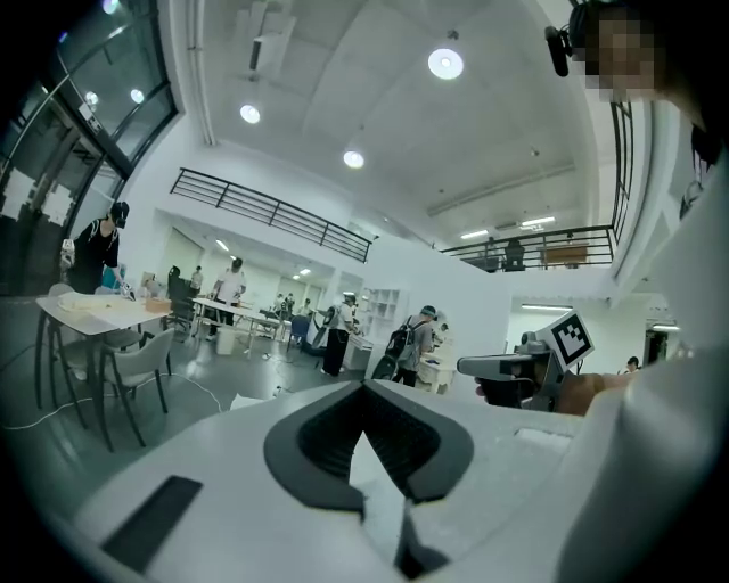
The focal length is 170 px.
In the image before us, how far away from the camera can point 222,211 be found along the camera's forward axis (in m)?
3.484

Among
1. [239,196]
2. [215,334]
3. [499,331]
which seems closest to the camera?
[499,331]

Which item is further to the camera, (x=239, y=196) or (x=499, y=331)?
(x=239, y=196)

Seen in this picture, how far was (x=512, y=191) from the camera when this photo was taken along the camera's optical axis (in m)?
3.997

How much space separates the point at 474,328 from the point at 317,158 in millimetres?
6074

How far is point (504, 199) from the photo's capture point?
4.403 m

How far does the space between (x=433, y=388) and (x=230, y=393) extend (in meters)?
2.465

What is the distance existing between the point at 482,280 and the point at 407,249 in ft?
6.404

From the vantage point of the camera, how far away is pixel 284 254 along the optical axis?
464.6 centimetres

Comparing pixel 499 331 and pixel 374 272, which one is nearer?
pixel 499 331

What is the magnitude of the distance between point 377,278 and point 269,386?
137.00 inches

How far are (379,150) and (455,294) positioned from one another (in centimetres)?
477.4

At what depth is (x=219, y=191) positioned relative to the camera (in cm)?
345.8

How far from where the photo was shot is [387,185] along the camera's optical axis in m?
5.615

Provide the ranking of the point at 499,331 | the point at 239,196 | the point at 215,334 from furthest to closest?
the point at 239,196 > the point at 215,334 > the point at 499,331

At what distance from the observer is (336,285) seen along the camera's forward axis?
4931 millimetres

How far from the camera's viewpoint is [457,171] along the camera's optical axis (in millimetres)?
4292

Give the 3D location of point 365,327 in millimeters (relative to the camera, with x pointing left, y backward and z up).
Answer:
(-23, -4011, -805)

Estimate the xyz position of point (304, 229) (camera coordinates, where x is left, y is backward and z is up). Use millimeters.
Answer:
(1734, -4722, 1873)

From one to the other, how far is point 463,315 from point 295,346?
12.698 ft

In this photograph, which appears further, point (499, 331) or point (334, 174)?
point (334, 174)

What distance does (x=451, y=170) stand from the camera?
14.170 ft

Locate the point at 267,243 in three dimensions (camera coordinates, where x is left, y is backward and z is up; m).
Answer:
(2.528, -4.062, 1.314)
